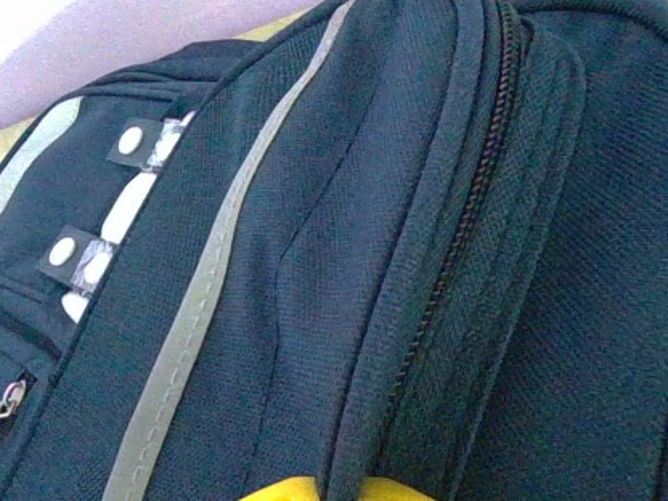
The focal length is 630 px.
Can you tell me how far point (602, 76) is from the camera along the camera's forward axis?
0.120m

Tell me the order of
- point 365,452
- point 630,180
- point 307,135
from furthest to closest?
point 307,135 > point 630,180 > point 365,452

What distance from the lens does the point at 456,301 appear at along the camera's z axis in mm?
97

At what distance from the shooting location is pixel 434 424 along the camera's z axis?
0.307ft

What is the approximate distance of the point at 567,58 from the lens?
11.8 centimetres

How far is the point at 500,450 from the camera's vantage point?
9.5cm

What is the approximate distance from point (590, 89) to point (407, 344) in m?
0.064

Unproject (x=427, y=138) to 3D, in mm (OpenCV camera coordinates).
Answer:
(16, -19, 106)

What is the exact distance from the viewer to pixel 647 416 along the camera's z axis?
88 mm

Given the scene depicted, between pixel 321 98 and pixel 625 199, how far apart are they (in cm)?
6.6

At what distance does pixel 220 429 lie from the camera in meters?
0.124

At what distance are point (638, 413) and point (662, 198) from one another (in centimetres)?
3.5

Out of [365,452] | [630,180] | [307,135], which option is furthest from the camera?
[307,135]

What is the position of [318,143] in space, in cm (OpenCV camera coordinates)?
(-0.3, -2.2, 13.4)

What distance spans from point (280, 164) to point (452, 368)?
6.3cm

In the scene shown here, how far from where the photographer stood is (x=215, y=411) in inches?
4.99

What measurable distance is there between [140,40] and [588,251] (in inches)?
17.36

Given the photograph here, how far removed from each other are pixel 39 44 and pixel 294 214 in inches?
15.30

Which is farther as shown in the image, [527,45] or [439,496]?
[527,45]

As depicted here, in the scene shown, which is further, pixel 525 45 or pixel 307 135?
pixel 307 135

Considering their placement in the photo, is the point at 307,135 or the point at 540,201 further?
the point at 307,135

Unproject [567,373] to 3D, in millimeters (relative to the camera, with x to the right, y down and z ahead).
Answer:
(36, 19, 96)

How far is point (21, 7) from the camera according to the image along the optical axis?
41.2cm
